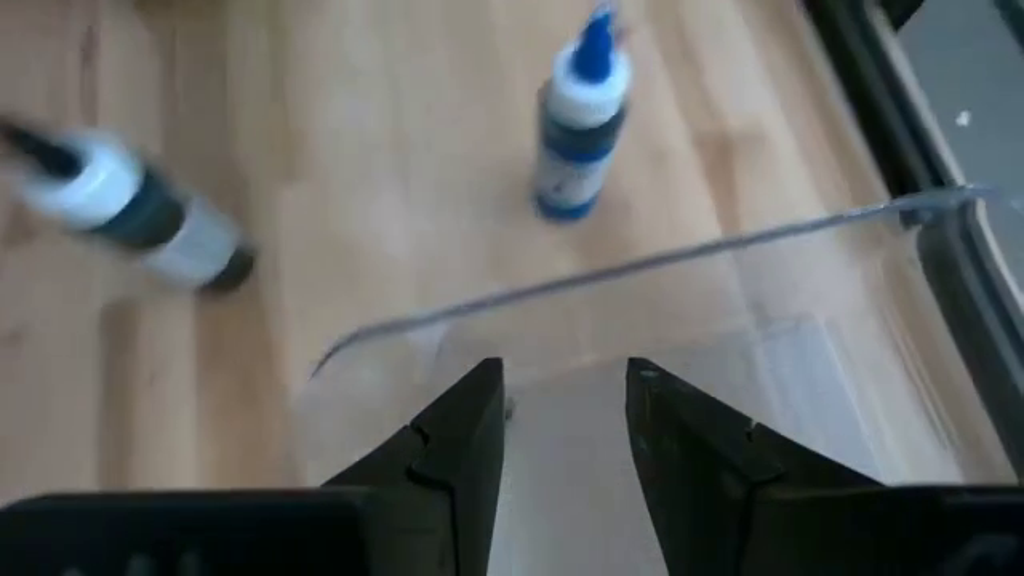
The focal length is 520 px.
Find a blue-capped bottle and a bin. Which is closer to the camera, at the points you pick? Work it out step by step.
Blue-capped bottle: at (573, 114), depth ≈ 18.6 cm
Bin: at (768, 336), depth ≈ 25.1 cm
Compare the depths: 18.6 < 25.1
Closer to the camera: blue-capped bottle
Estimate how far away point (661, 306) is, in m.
0.255
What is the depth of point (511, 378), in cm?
24.4
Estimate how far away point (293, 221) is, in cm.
26.4
